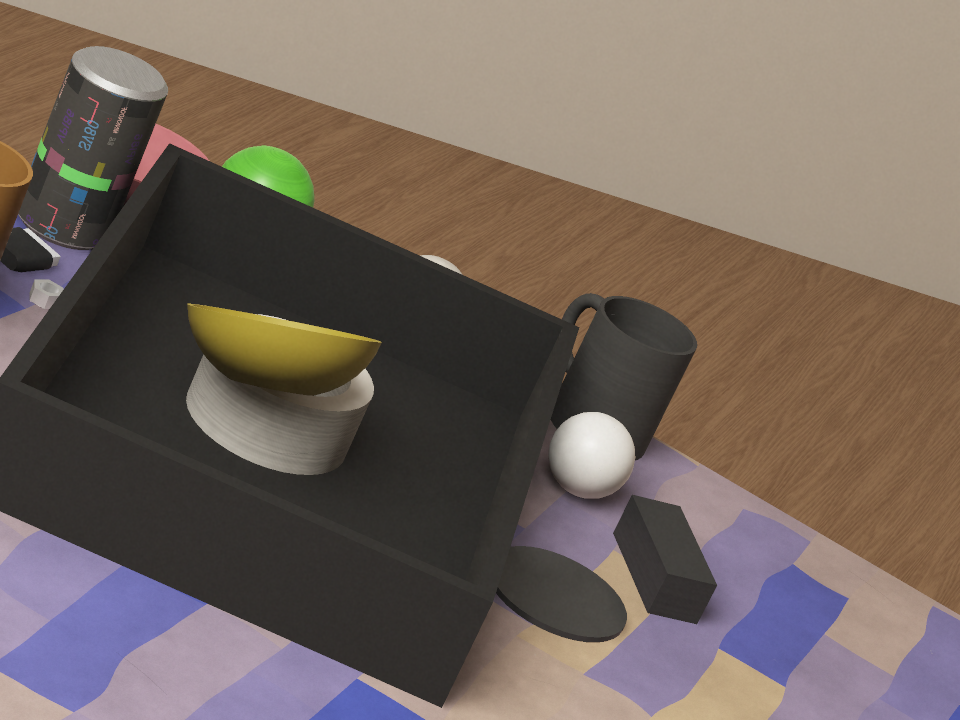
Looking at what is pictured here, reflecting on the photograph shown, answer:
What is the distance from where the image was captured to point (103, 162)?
6.764 feet

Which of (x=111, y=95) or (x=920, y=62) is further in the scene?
(x=920, y=62)

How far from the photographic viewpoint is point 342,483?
196.1 centimetres

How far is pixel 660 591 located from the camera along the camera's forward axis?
1.97m

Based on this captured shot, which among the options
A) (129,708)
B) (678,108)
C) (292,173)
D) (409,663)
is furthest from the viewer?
(678,108)

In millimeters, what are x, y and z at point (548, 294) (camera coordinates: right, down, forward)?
(99, -95, 4599)

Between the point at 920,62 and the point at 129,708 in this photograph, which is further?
the point at 920,62

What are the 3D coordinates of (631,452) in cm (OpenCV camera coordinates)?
(9.8, 6.0, 206.0)

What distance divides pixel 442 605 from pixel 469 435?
0.33 metres

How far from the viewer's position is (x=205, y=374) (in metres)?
1.95

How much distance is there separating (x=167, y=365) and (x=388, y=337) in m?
0.19

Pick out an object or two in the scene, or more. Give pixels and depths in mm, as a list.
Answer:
- block (664, 559): 1982 mm
- plug (28, 252): 2039 mm

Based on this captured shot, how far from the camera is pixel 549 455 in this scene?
2067 mm

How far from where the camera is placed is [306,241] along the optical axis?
211.5 cm

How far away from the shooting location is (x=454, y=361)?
2.13 m

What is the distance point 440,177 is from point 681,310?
0.42m

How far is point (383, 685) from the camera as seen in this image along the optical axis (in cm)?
178.5

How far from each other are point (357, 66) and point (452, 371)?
2762mm
